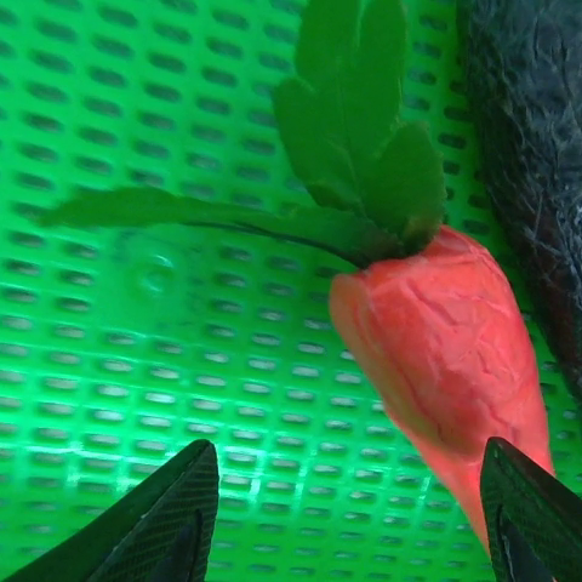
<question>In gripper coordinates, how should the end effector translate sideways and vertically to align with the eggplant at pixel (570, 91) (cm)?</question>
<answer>right by 4.1, up by 6.8</answer>
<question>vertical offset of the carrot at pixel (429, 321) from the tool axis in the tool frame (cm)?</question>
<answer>up by 2.9</answer>
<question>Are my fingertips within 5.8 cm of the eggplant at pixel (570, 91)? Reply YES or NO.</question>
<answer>NO</answer>
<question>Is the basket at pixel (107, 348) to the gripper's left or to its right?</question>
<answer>left</answer>
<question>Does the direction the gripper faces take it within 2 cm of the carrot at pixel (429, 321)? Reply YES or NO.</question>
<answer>NO</answer>
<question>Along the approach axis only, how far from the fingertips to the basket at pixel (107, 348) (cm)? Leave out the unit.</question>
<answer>2.6</answer>
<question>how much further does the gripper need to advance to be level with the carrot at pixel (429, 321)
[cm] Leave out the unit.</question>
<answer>0.7</answer>
